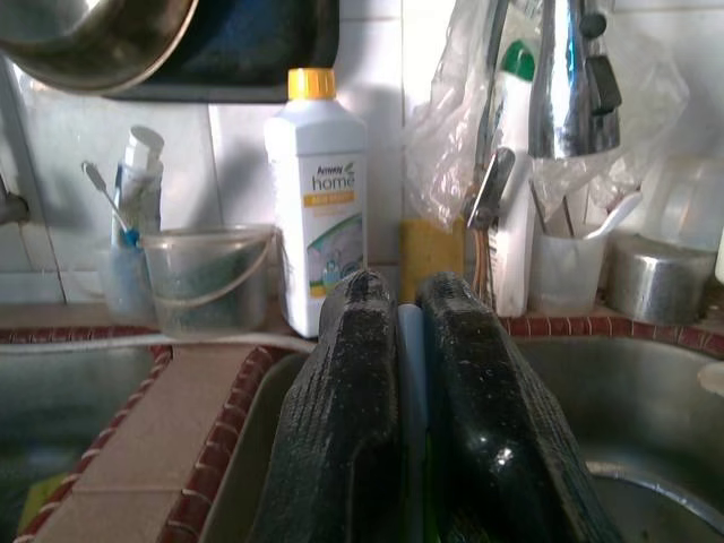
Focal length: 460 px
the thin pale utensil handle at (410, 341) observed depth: 7.8 centimeters
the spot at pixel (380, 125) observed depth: 45.1 centimeters
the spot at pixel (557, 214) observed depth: 42.1 centimeters
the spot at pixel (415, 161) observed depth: 40.6 centimeters
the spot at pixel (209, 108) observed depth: 44.8 centimeters
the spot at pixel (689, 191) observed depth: 41.3 centimeters
